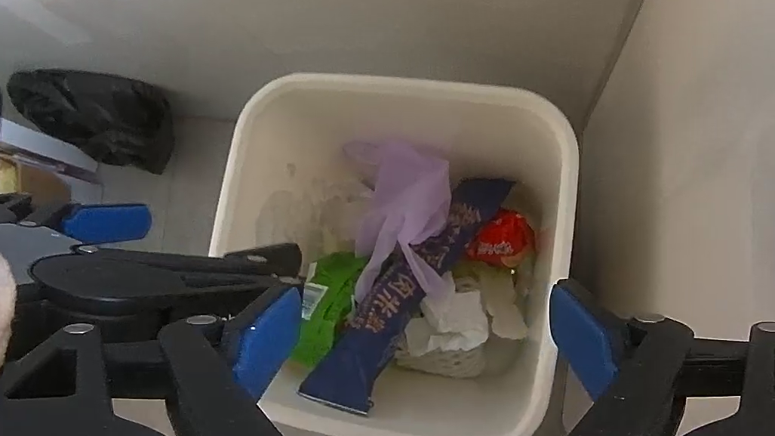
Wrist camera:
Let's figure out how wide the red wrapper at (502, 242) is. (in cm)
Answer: 4.7 cm.
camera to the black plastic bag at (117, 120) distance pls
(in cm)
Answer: 66.9 cm.
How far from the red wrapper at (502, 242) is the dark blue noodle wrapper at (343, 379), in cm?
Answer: 16.5 cm.
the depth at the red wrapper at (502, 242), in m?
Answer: 0.433 m.
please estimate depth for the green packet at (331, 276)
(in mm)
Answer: 408 mm.
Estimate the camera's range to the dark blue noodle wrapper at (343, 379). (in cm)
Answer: 33.9 cm.
